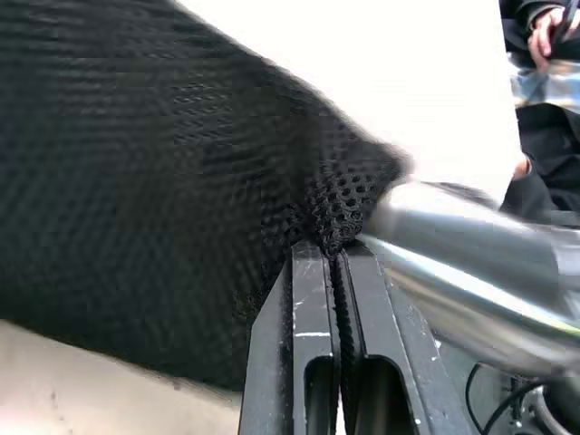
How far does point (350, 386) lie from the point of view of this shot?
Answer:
About 61 millimeters from the camera.
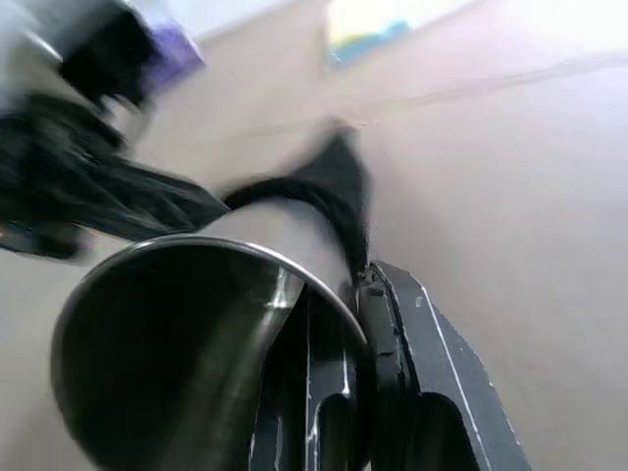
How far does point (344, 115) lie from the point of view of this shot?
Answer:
About 342 millimeters from the camera.
